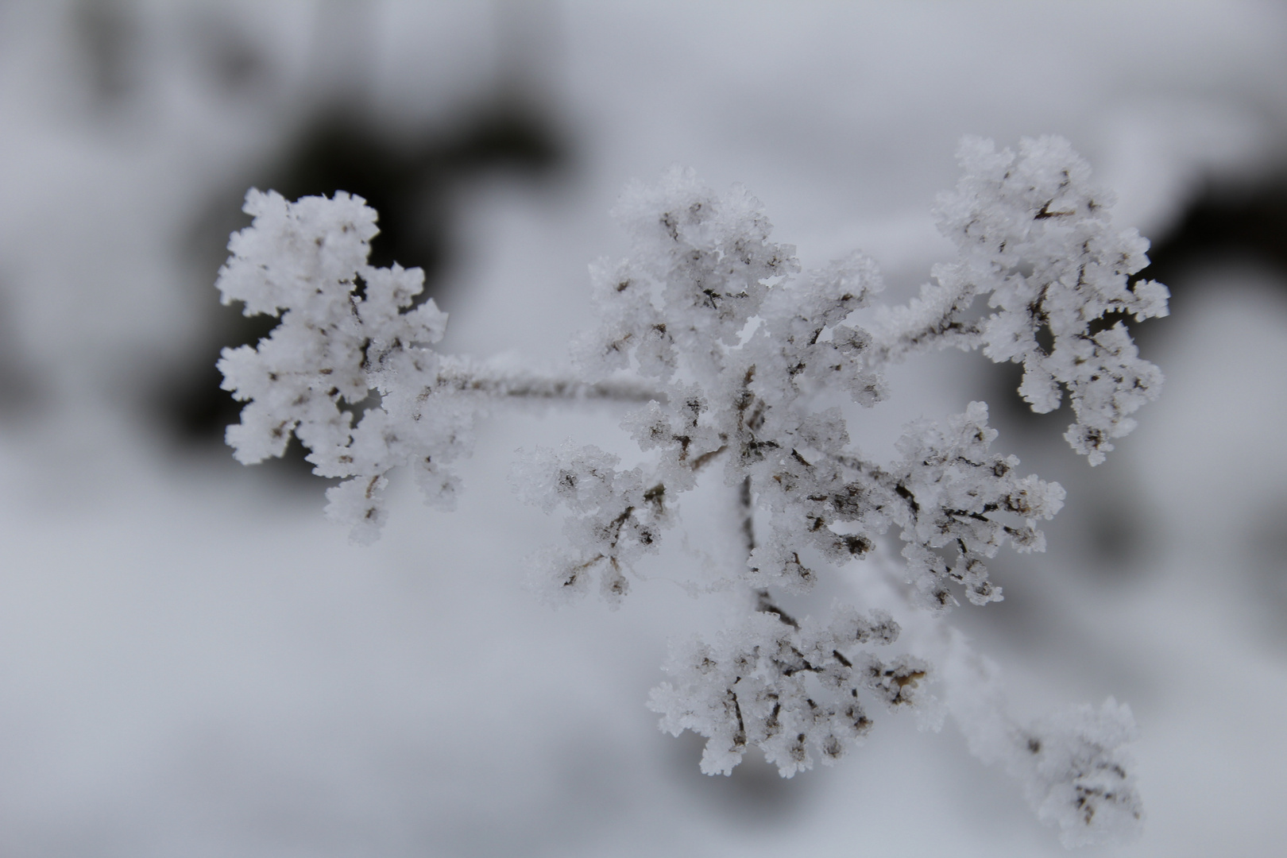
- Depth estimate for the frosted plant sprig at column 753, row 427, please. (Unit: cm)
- Along the camera's viewing axis, the frosted plant sprig at column 753, row 427 is 6.6 centimeters out.
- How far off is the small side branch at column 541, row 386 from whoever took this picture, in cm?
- Judging by eye, the small side branch at column 541, row 386 is 8.1 centimeters from the camera.
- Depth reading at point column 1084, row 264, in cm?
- Point column 1084, row 264 lies at roughly 6.4 centimeters from the camera.
